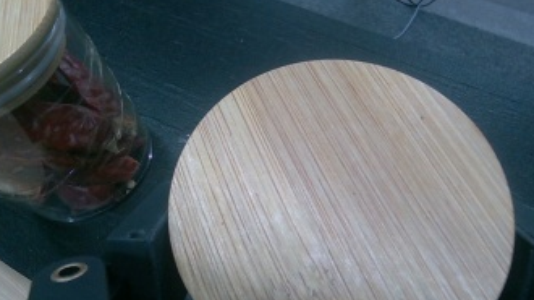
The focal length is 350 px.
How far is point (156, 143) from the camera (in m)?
0.17
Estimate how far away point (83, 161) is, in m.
0.13
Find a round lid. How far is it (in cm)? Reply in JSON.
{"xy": [337, 188], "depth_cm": 6.7}
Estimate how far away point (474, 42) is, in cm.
142.6
